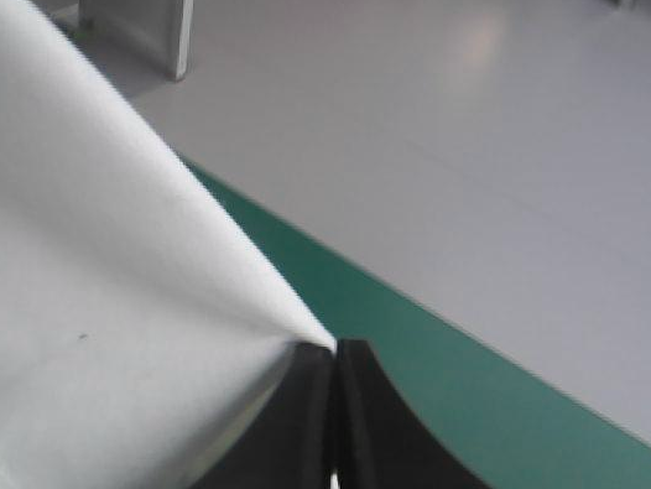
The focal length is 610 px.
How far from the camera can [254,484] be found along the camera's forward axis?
0.073 meters

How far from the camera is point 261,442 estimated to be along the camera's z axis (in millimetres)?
83

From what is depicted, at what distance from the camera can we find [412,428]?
0.088 m

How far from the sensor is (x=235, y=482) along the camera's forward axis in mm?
73

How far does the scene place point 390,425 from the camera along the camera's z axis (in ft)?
0.286

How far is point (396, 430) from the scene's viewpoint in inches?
3.39

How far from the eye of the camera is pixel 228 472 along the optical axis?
0.076 m

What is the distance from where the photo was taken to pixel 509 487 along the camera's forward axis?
0.633m

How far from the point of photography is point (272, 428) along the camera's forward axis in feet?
0.286
